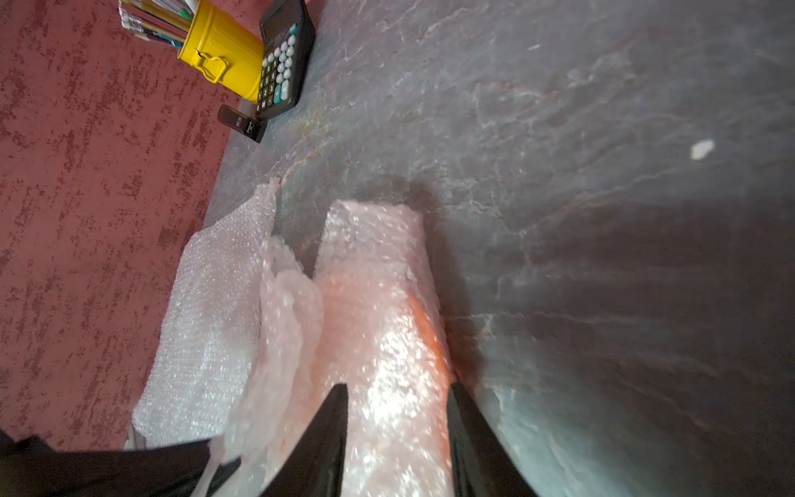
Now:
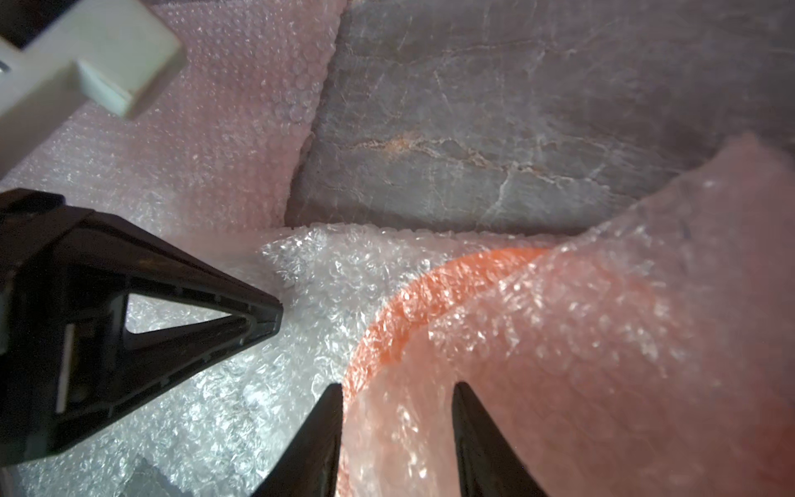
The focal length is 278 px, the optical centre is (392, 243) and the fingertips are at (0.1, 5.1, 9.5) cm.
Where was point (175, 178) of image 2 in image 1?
[222, 312]
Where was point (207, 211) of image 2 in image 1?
[235, 323]
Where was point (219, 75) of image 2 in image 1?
[231, 249]
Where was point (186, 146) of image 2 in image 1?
[225, 292]
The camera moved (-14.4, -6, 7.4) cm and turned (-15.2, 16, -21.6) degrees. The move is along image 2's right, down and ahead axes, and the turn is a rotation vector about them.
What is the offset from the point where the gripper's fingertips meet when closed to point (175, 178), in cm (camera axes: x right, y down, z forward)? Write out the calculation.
Same point in image 1: (222, 312)
Lens distortion: small
Corrected for the turn = (222, 312) rotated by (15.2, -16, 21.6) degrees = (87, 144)
Disparity in x = 87 - 175 = -88 px
Pixels from centre = 87 - 392 = -305 px
Depth = (focal length × move right - pixels from centre × move ahead) / disparity = (278 × (-14.4) - (-305) × 7.4) / (-88) = (-4003.2 - (-2257)) / (-88) = -1746.2 / (-88) = 19.8 cm
Right of the camera ≈ -15.5 cm
Down from the camera ≈ -4.3 cm
Offset = (right, down, depth) - fingertips = (-15.5, -4.3, 19.8) - (0.1, 5.1, 9.5) = (-15.6, -9.4, 10.3) cm
If I closed now, would that point be between the fingertips? no
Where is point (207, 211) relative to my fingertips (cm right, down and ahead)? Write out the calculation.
Same point in image 1: (235, 323)
Lens distortion: small
Corrected for the turn = (235, 323) rotated by (15.2, -16, 21.6) degrees = (105, 164)
Disparity in x = 105 - 207 = -102 px
Pixels from centre = 105 - 392 = -287 px
Depth = (focal length × move right - pixels from centre × move ahead) / disparity = (278 × (-14.4) - (-287) × 7.4) / (-102) = (-4003.2 - (-2123.8)) / (-102) = -1879.4 / (-102) = 18.4 cm
Right of the camera = (x - centre x) × depth / focal length = (207 - 392) × 18.4 / 278 = -12.2 cm
Down from the camera = (y - centre y) × depth / focal length = (211 - 243) × 18.4 / 278 = -2.1 cm
Offset = (right, down, depth) - fingertips = (-12.2, -2.1, 18.4) - (0.1, 5.1, 9.5) = (-12.3, -7.2, 8.9) cm
If I closed now, would that point be between the fingertips? no
